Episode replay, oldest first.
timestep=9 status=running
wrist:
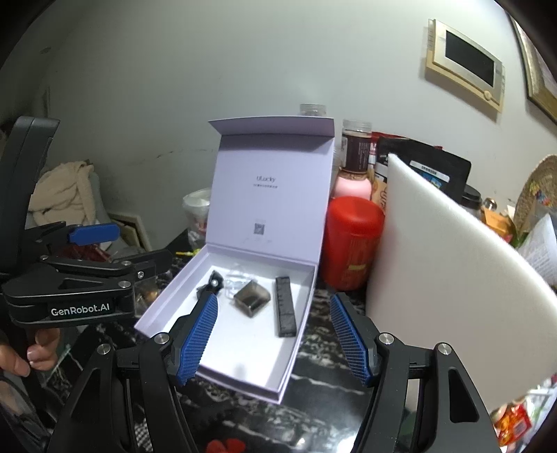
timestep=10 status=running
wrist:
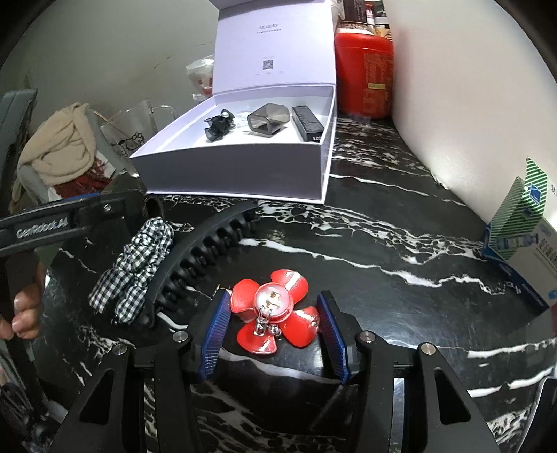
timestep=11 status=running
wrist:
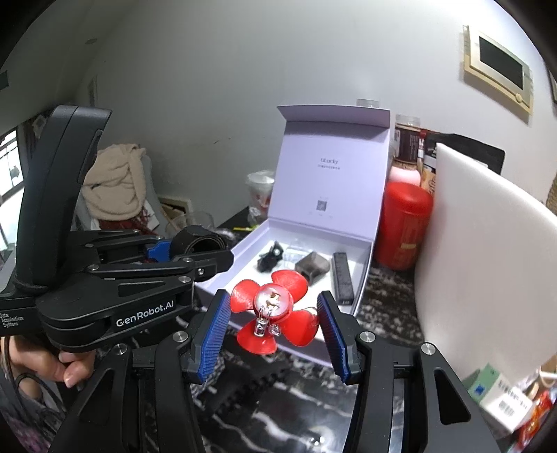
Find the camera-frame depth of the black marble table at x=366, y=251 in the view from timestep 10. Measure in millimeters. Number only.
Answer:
150
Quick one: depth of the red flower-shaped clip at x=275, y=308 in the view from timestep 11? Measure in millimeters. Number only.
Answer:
97
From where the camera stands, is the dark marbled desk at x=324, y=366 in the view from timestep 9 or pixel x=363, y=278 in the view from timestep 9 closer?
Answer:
dark marbled desk at x=324, y=366 in the view from timestep 9
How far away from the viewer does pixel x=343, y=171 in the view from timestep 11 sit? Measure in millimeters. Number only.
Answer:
380
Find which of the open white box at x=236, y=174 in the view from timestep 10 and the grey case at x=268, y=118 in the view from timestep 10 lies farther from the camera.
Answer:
grey case
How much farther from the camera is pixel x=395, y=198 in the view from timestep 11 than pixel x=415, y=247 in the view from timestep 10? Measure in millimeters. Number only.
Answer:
173
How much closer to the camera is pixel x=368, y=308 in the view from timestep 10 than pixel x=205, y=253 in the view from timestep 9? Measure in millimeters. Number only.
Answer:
295
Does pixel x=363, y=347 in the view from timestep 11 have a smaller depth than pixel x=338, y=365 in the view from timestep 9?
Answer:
Yes
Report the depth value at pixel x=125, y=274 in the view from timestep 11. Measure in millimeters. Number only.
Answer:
93
